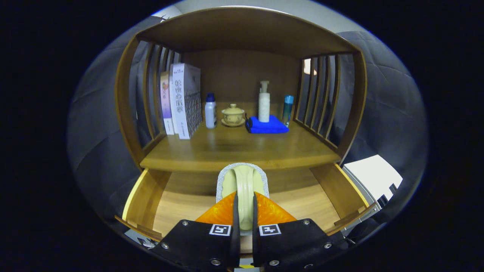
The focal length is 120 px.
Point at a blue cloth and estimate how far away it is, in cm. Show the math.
Position in the image: (274, 127)
Edges: (245, 124), (283, 124)
Apparent size = 283 − 245 = 38 px
Physical size ≈ 13.4 cm
Depth = focal length × physical size / apparent size = 120 × 13.4 / 38 = 42.3 cm
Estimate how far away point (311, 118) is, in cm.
41.1
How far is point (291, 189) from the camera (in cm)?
31.4
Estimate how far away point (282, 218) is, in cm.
7.9
